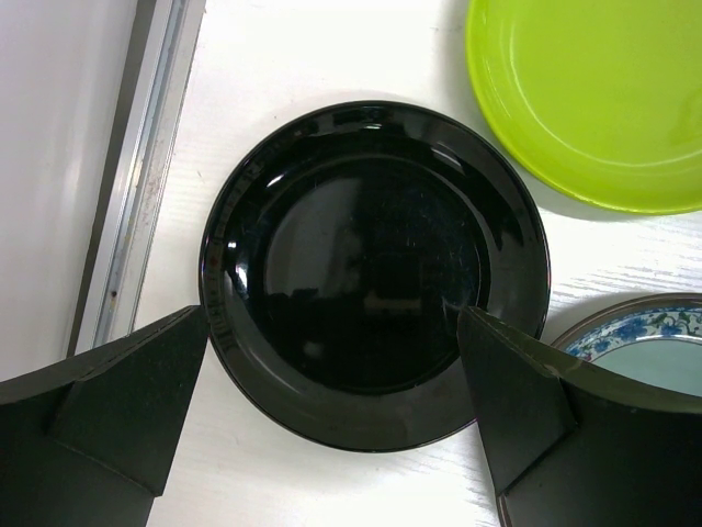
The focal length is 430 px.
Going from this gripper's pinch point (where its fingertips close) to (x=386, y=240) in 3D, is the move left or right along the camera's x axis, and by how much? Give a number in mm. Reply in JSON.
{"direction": "right", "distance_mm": 21}

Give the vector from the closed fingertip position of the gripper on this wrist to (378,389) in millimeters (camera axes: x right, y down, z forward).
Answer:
(17, 36, 39)

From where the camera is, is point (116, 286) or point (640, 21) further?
point (116, 286)

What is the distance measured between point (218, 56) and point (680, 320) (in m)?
0.24

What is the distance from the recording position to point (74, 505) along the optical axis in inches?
3.05

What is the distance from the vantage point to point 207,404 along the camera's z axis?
0.20 meters

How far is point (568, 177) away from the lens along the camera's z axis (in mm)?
180

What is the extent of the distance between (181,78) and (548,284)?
7.93 inches

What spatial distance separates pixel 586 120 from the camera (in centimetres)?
18.6

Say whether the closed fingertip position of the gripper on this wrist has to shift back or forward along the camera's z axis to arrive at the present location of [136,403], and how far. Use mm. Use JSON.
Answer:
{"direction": "back", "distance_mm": 51}

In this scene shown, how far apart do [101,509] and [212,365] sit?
0.396ft

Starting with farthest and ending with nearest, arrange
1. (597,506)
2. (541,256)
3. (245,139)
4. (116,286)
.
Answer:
(116,286) > (245,139) > (541,256) > (597,506)

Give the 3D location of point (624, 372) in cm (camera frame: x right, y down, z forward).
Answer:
(11.7, 4.5, 18.4)

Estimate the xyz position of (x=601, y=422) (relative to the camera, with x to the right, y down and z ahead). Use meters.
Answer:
(0.039, 0.024, 0.067)

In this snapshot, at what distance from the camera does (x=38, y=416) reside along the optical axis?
6.7 centimetres

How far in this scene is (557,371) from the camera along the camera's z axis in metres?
0.09

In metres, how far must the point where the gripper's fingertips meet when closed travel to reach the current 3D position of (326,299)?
0.04

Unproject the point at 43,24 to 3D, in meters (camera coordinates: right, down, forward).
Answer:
(-0.171, -0.135, 0.235)

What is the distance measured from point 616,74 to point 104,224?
0.928 feet

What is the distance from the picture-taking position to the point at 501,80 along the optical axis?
7.30 inches

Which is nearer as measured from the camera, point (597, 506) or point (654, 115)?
point (597, 506)

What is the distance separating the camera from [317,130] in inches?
7.30

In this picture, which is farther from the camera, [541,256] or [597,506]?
[541,256]

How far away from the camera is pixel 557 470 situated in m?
0.08

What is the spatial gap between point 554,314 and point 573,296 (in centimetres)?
1.1

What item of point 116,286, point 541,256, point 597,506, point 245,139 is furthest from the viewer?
point 116,286

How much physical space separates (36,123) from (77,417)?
239 millimetres
